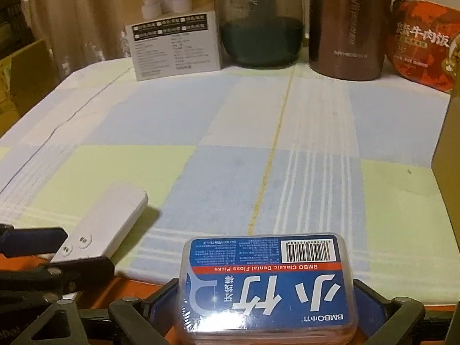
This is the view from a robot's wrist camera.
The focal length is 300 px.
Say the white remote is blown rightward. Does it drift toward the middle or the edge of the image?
The middle
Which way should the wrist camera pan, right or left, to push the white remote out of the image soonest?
Right
